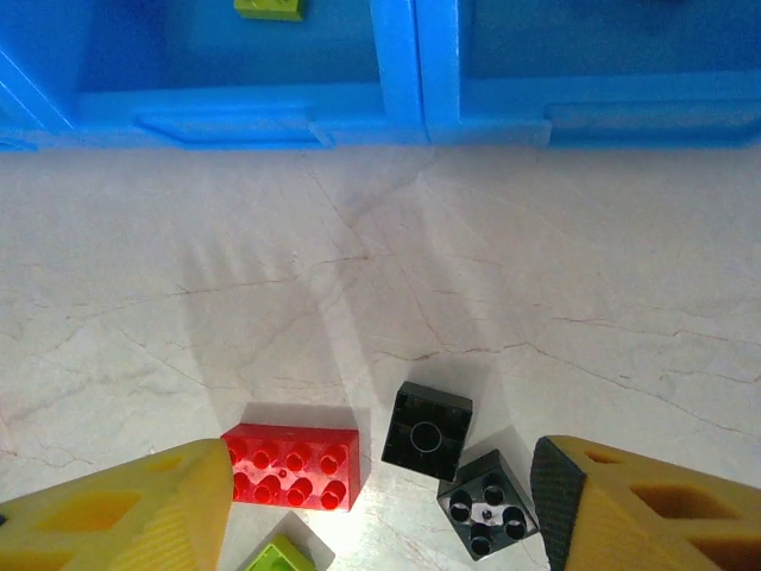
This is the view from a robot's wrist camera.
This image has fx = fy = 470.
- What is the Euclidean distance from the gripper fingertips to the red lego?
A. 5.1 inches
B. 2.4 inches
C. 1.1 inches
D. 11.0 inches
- A
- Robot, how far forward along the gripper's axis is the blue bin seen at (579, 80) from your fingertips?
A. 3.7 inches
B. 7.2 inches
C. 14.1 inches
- A
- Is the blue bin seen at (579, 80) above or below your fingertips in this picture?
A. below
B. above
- B
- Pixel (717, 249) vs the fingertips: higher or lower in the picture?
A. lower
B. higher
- B
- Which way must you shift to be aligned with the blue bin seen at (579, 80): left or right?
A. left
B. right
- B
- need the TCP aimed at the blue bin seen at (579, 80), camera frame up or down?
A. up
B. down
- A
